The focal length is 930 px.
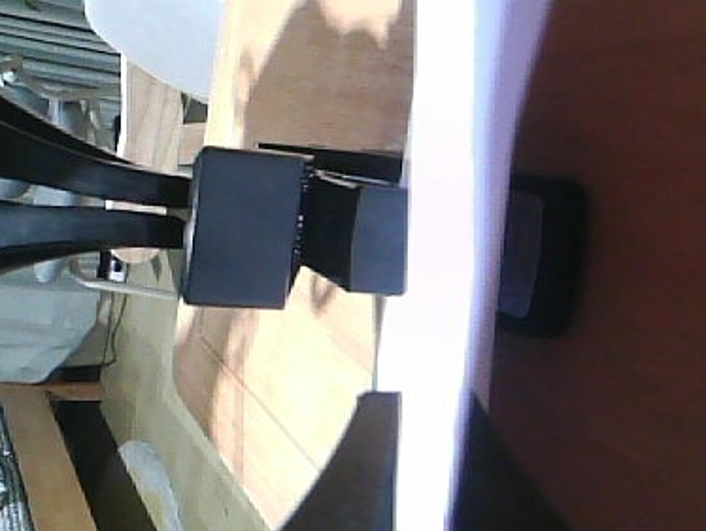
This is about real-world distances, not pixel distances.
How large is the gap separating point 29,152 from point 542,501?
133 millimetres

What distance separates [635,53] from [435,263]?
123mm

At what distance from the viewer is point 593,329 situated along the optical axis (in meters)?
0.203

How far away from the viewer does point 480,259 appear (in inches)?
3.55

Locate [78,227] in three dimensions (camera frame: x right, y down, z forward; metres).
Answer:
(-0.054, -0.008, 0.188)

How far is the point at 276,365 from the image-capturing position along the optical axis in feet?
1.212

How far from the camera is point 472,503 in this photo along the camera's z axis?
89mm

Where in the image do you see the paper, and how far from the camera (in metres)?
[442,85], 0.091 metres

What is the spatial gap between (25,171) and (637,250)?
4.88 inches

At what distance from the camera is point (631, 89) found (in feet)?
0.643

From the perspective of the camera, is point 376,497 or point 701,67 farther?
point 701,67

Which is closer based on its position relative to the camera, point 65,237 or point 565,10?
point 65,237

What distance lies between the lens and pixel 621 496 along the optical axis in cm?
19.6

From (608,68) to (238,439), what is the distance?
251 millimetres

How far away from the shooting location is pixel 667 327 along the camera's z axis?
0.184 meters

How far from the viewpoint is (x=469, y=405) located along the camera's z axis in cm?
10.8

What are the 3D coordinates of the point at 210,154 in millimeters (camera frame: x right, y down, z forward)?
(-26, -20, 171)

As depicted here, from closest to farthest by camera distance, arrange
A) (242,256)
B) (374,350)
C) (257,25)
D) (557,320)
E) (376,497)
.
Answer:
(376,497), (242,256), (557,320), (374,350), (257,25)
